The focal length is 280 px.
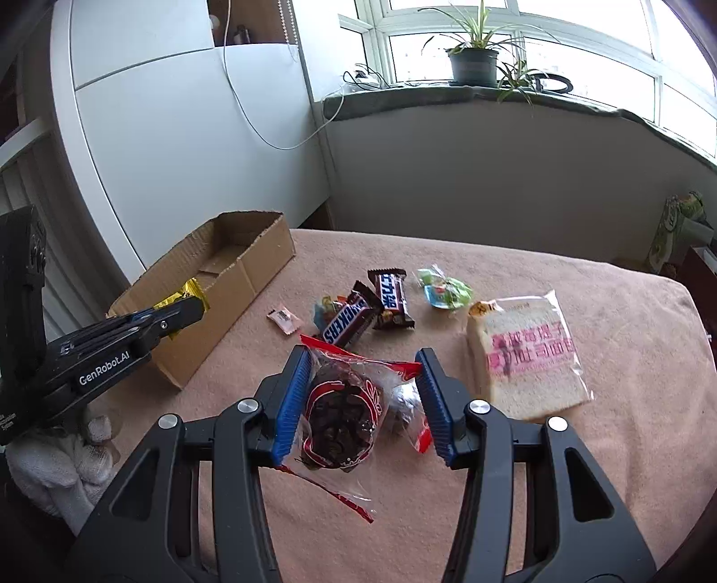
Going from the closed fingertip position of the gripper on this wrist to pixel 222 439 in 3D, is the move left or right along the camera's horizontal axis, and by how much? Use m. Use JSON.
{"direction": "left", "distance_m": 0.038}

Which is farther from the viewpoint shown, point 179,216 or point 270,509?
point 179,216

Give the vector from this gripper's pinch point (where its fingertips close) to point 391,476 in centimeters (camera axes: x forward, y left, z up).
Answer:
(2.6, -2.1, -9.7)

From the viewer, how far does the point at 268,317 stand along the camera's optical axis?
0.300 meters

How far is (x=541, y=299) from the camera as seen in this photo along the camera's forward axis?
197 mm

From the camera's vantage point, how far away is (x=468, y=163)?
2.105 feet

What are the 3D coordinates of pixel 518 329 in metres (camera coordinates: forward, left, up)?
(0.188, -0.124, -0.036)

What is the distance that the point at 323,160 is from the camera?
0.806 meters

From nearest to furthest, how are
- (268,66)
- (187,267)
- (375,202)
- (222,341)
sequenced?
(222,341) < (187,267) < (268,66) < (375,202)

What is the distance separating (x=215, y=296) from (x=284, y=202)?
47.6cm

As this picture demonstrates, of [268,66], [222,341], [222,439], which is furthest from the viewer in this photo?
[268,66]

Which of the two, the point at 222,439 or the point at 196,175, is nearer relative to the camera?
the point at 222,439

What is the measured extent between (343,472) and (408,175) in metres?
0.764

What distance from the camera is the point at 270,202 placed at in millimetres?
634

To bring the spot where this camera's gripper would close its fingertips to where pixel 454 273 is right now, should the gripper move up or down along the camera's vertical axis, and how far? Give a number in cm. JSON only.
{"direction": "up", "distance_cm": 4.8}

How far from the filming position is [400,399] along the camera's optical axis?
0.177 metres

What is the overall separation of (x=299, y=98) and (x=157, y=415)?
0.785 meters

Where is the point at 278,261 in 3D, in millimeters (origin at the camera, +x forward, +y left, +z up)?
(354, 109, 29)

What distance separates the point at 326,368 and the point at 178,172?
0.475 metres

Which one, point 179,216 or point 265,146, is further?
point 265,146

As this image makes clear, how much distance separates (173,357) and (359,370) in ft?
0.712

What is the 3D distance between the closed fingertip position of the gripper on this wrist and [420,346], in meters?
0.125

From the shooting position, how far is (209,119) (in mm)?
412

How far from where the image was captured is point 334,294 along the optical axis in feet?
1.021

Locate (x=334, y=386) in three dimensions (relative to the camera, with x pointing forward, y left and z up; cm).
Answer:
(9.9, 1.0, -3.9)

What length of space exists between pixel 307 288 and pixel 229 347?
0.116 metres

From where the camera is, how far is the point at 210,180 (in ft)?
1.498
